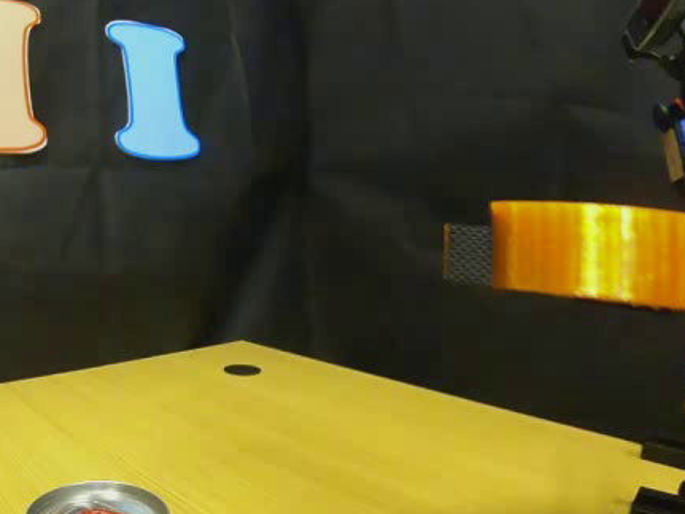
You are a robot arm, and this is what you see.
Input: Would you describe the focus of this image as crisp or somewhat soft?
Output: Somewhat soft
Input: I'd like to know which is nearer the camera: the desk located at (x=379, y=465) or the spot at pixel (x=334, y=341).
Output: the desk located at (x=379, y=465)
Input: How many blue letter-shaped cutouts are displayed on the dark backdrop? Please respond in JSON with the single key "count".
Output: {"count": 1}
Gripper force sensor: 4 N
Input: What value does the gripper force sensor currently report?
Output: 4 N
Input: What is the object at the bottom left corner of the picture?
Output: It is a round, shiny metal dish, partly cut off by the edge of the picture, with something red inside.
